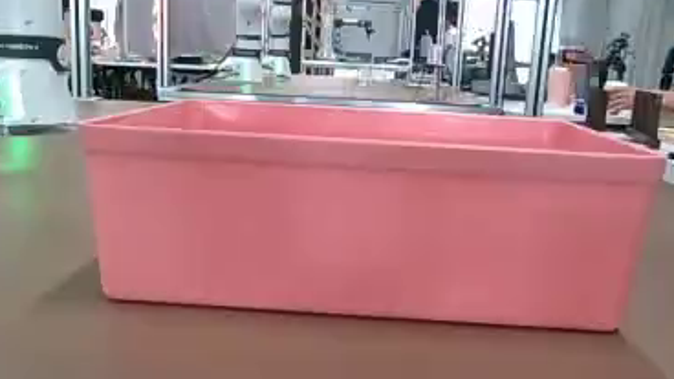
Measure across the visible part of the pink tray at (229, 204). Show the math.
True span: about 30.0 cm
Opposite edges: (90, 194), (643, 229)
Apparent span = sqrt((643 - 90)^2 + (229 - 194)^2) = 554 px
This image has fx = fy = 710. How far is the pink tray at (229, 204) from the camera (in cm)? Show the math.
Depth = focal length * true span / apparent span = 710 * 30.0 / 554 = 38.4 cm
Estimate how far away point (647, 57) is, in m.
5.424
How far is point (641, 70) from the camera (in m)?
5.463
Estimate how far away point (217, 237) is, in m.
0.391
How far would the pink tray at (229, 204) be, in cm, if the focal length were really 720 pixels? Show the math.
Depth = focal length * true span / apparent span = 720 * 30.0 / 554 = 39.0 cm
